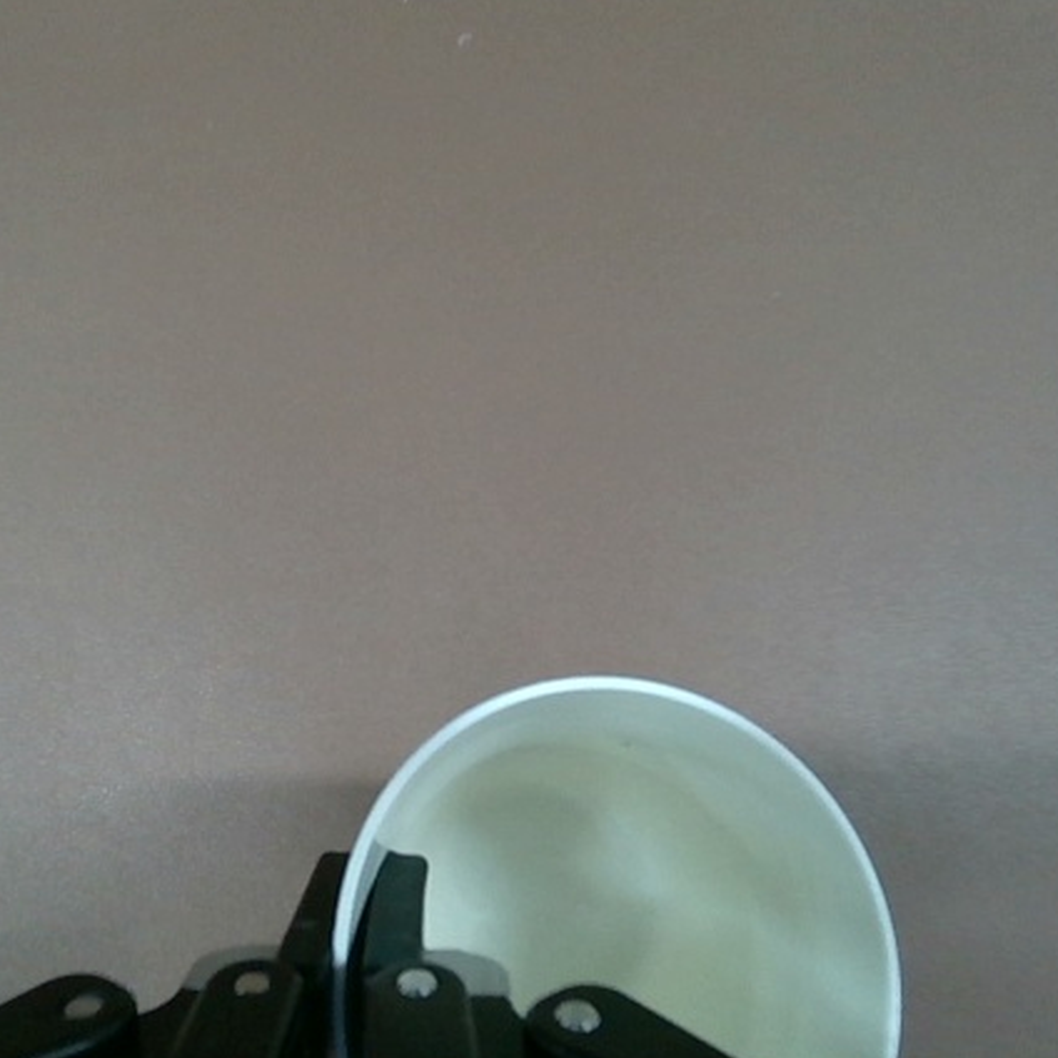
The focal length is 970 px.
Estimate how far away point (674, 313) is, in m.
0.27
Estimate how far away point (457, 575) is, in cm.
24.8
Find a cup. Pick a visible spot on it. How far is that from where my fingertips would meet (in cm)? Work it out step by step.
Where the fingertips would meet: at (363, 948), depth ≈ 16.4 cm
Cup: at (620, 834), depth ≈ 19.6 cm
Ahead = object depth − fingertip depth = 19.6 − 16.4 = 3.2 cm
Right of the fingertips ≈ 5.0 cm
Down from the fingertips ≈ -1.1 cm
Straight-line distance = √(ahead² + right² + down²) = √(3.2² + 5.0² + (-1.1)²) = 6.0 cm
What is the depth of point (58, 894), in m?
0.23
